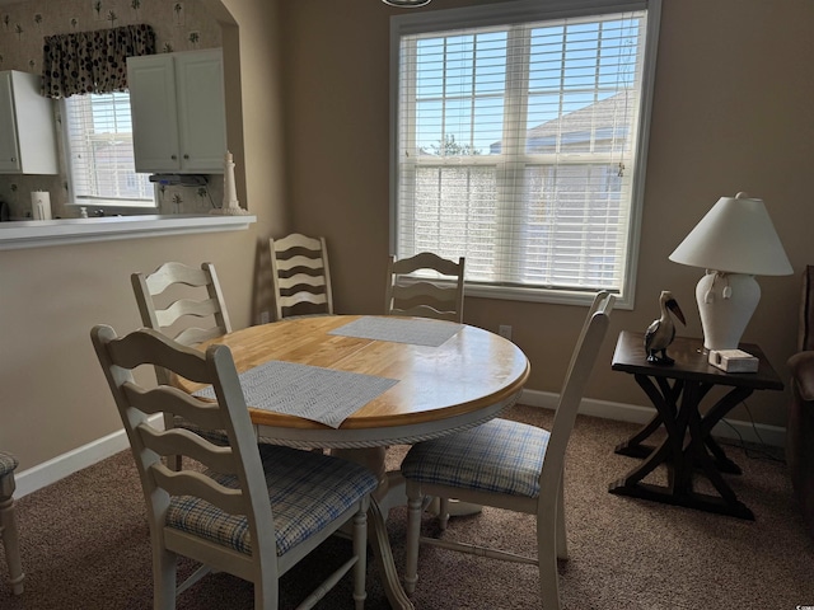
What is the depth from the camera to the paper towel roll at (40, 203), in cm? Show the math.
Edges: (40, 191), (42, 220)
True span parallel to the image plane ≈ 23.4 cm
Span in the image = √((42 − 40)² + (220 − 191)²) = 29 px
Focal length ≈ 550 px
Distance from the camera = focal length × true span ÷ span in the image = 550 × 23.4 ÷ 29 = 443.8 cm
